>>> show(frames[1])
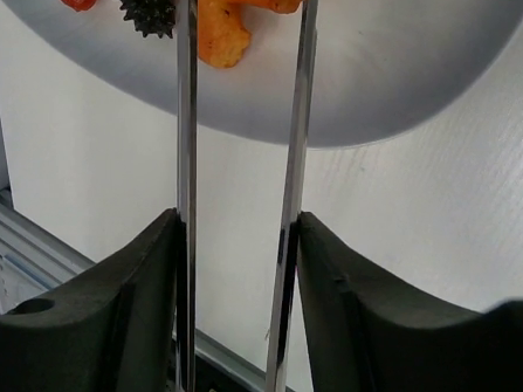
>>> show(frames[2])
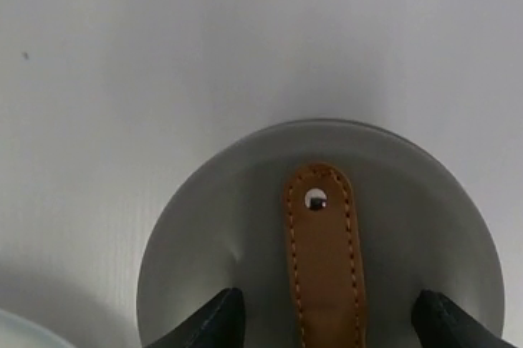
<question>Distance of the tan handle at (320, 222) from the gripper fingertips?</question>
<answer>2 cm</answer>
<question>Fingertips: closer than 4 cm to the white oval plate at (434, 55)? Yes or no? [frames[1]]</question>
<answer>no</answer>
